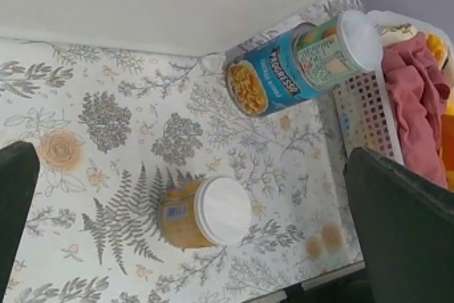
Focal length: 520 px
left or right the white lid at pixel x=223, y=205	right
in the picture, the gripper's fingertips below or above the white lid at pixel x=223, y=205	above
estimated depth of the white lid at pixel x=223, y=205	487mm
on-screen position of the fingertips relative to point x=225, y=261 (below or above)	above
